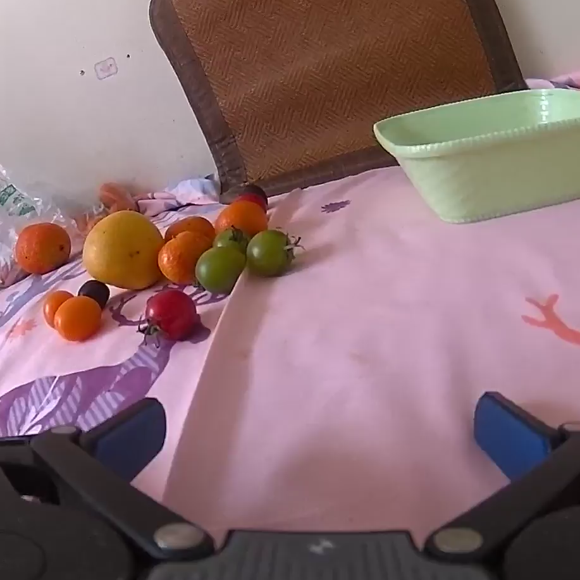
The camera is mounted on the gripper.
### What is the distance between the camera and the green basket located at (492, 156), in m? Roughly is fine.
0.24 m.

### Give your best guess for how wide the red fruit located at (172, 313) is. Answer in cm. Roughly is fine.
3 cm.

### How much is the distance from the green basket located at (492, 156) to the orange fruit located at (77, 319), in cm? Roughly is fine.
27 cm.

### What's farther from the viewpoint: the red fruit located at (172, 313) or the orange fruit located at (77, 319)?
The orange fruit.

